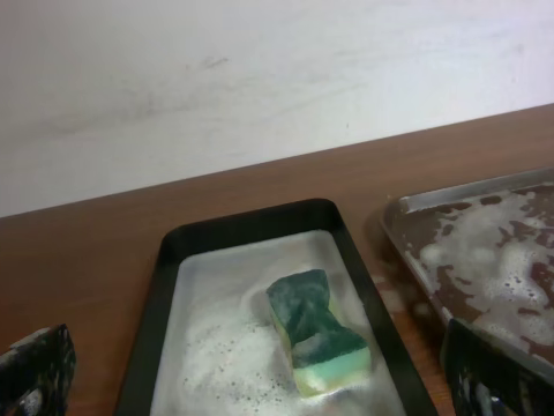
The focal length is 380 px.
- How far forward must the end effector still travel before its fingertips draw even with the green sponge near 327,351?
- The green sponge near 327,351 lies ahead of the gripper tips, along the gripper axis, by 11.0 cm.
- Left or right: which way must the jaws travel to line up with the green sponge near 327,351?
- To grasp the green sponge near 327,351, the jaws have to slide right.
